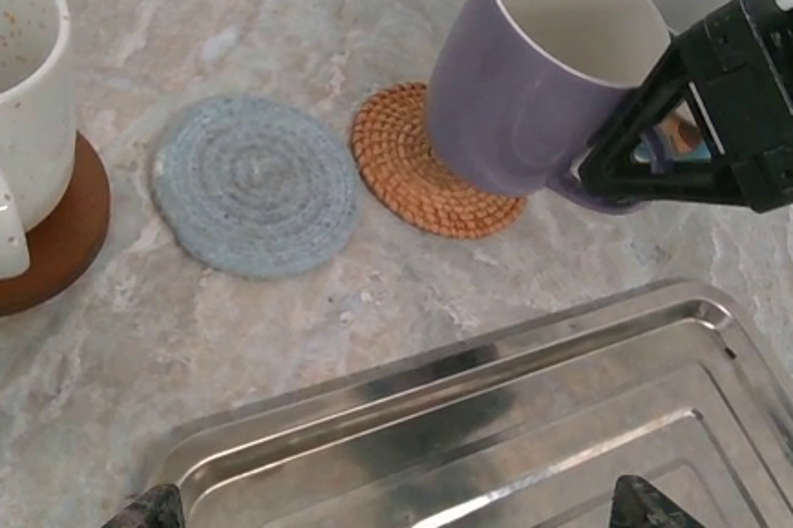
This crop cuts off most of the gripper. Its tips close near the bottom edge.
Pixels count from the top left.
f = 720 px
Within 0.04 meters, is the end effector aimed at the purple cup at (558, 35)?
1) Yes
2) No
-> 2
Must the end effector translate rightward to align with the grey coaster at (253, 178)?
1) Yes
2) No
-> 2
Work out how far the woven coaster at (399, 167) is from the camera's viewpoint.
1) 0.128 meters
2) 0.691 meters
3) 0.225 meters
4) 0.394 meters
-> 4
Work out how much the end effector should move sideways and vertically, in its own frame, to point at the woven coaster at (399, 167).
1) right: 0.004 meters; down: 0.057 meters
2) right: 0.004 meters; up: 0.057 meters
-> 1
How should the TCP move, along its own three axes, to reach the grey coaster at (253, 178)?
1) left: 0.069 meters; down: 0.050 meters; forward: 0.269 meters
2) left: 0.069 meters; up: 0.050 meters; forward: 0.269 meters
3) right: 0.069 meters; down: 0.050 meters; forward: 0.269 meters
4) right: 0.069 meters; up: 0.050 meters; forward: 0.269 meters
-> 1
